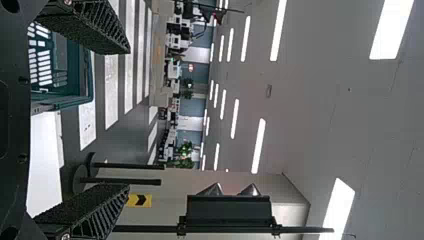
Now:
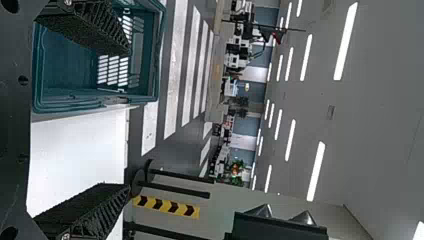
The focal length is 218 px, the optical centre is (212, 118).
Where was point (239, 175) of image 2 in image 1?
[189, 156]
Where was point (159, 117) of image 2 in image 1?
[97, 106]
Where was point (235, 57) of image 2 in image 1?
[177, 37]
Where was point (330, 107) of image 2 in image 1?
[268, 86]
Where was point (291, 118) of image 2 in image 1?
[234, 98]
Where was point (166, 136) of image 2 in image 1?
[108, 126]
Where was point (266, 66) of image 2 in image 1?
[208, 46]
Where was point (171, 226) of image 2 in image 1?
[123, 218]
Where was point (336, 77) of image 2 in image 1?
[272, 58]
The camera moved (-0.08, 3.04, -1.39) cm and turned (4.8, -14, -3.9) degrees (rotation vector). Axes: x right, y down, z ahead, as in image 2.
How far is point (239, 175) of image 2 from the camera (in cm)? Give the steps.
Same point in image 1: (189, 156)
Lens distortion: small
With the camera's turn undone = (189, 156) rotated by (-4.8, 14, 3.9) degrees = (239, 175)
Disparity in x = 239 - 239 = 0 px, too small to triangulate
Depth: about 1109.9 cm
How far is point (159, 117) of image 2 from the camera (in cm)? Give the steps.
Same point in image 1: (97, 106)
Lens distortion: small
With the camera's turn undone = (97, 106) rotated by (-4.8, 14, 3.9) degrees = (159, 119)
Disparity in y = 119 - 117 = 2 px, too small to triangulate
Depth: about 300.1 cm
